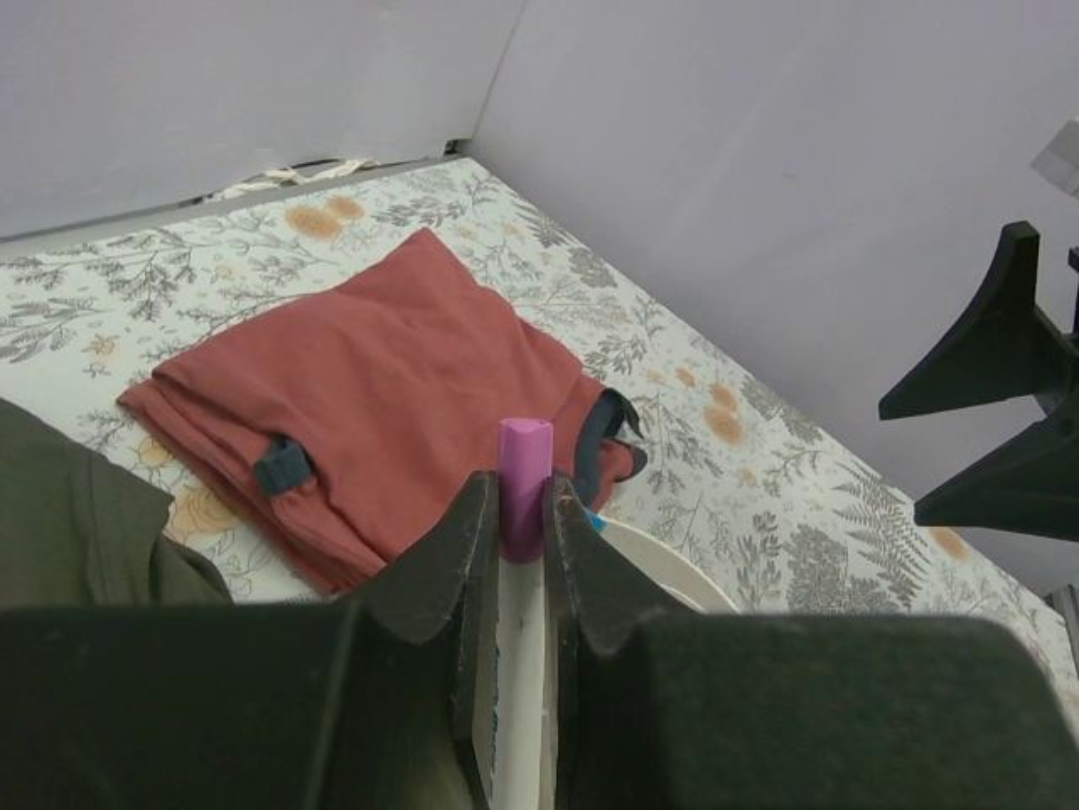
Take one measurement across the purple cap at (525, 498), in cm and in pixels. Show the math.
Real span ≈ 3.2 cm
Edges: (525, 419), (525, 562)
Span in the image = 562 - 419 = 143 px
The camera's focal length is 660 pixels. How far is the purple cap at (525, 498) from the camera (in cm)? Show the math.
Depth = focal length * real span / span in the image = 660 * 3.2 / 143 = 14.8 cm
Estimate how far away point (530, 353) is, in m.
0.440
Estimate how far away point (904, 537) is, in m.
0.552
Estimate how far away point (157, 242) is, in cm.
39.5
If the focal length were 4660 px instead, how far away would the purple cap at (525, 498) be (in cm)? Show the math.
Depth = focal length * real span / span in the image = 4660 * 3.2 / 143 = 104.3 cm
